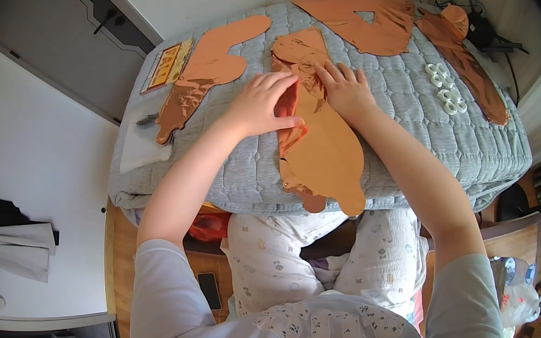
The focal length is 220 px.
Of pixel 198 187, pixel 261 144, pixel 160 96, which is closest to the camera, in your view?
pixel 198 187

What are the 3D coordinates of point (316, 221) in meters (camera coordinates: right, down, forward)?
(0.117, 0.134, 0.527)

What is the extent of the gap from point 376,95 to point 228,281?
2.361 feet

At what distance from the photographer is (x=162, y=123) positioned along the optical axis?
0.47 m

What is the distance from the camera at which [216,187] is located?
39.8 cm

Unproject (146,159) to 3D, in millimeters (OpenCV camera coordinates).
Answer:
(-302, -27, 460)

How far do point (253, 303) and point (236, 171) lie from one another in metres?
0.34

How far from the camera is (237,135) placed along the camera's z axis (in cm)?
34.9

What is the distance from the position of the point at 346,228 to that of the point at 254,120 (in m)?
0.71

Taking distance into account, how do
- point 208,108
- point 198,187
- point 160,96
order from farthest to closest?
point 160,96 > point 208,108 > point 198,187

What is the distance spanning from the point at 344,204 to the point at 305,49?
0.36m

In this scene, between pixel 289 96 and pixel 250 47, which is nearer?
pixel 289 96

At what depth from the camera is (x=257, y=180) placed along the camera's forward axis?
0.38m

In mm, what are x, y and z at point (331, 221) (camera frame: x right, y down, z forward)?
(162, 136, 538)

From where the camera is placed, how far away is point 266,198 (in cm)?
40.6

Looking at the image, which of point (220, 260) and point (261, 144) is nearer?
point (261, 144)

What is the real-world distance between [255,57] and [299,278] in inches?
21.93

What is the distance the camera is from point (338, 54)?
41.4cm

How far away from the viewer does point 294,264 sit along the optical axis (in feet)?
1.65

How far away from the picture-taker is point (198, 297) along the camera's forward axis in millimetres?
256

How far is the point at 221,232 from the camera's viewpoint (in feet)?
2.07

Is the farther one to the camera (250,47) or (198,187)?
(250,47)

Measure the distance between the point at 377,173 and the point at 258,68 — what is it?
0.34 meters
